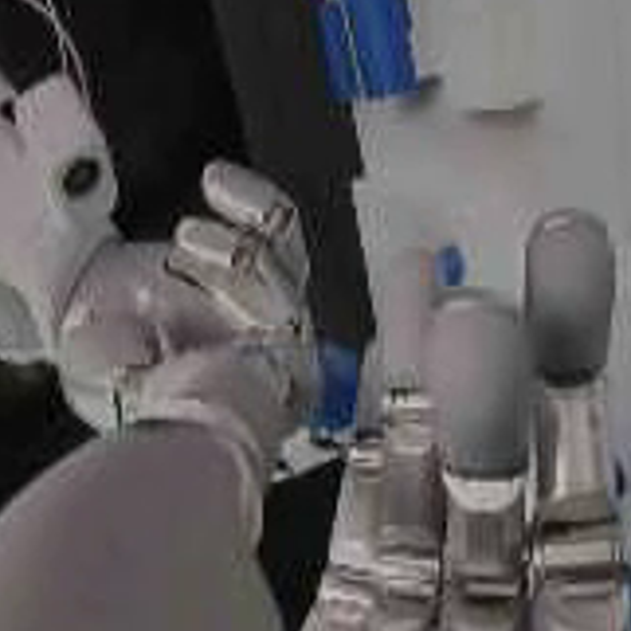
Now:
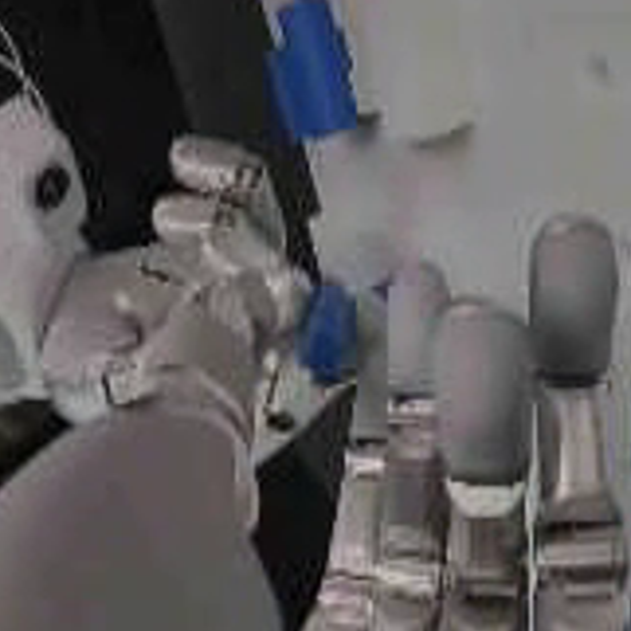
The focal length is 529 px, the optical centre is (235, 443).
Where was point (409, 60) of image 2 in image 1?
[479, 29]
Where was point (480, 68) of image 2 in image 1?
[552, 46]
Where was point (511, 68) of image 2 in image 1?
[587, 50]
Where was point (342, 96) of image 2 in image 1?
[401, 56]
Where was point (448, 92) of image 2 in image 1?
[518, 66]
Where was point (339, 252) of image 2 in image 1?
[387, 216]
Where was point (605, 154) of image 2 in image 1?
out of view
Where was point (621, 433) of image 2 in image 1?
out of view
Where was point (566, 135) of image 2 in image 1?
out of view
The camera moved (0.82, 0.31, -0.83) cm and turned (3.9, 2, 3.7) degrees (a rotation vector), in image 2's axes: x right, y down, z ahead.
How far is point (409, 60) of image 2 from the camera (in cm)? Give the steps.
In image 1: (479, 29)
Lens distortion: too large to triangulate
Depth ≈ 17.6 cm
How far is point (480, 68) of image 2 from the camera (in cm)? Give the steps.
In image 1: (552, 46)
Lens distortion: too large to triangulate
Depth ≈ 16.4 cm
